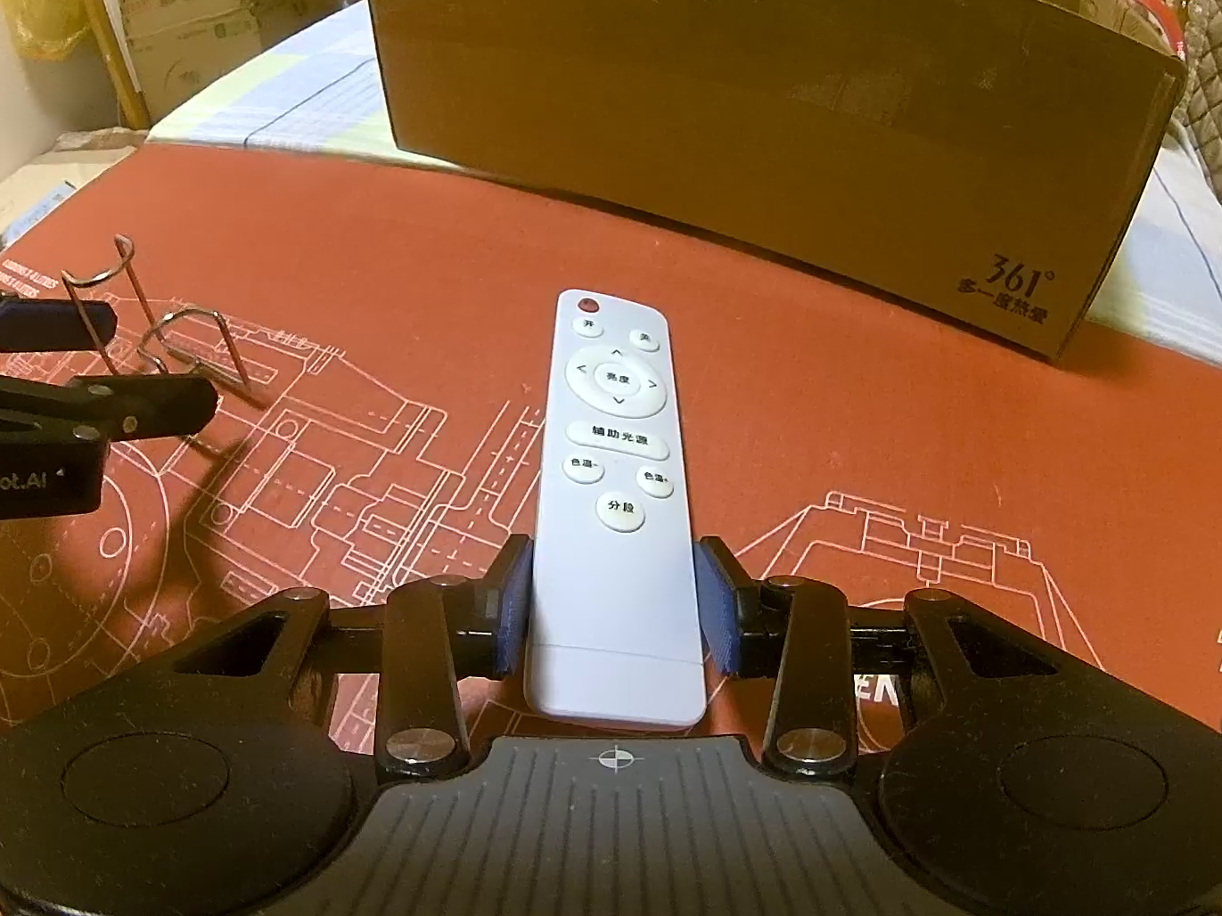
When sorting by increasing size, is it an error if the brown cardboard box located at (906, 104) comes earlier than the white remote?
Yes.
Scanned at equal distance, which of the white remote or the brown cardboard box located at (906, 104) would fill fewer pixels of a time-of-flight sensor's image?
The white remote.
